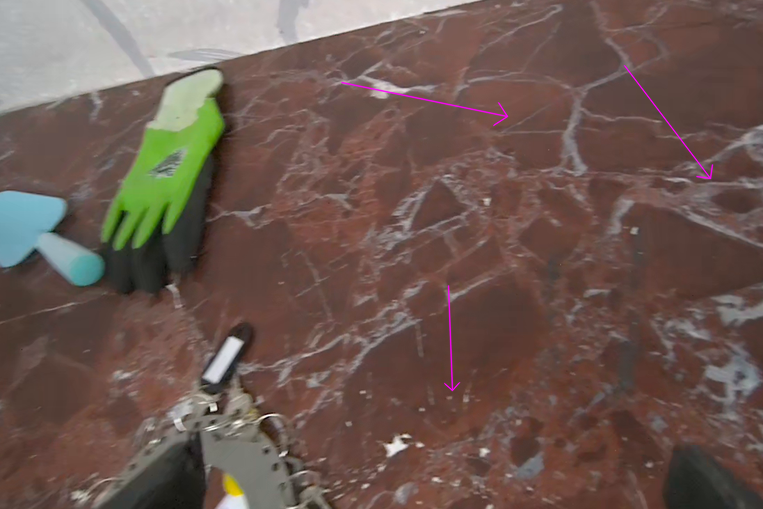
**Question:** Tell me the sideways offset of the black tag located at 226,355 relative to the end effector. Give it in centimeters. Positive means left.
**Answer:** 14

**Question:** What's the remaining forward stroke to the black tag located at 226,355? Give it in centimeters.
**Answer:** 19

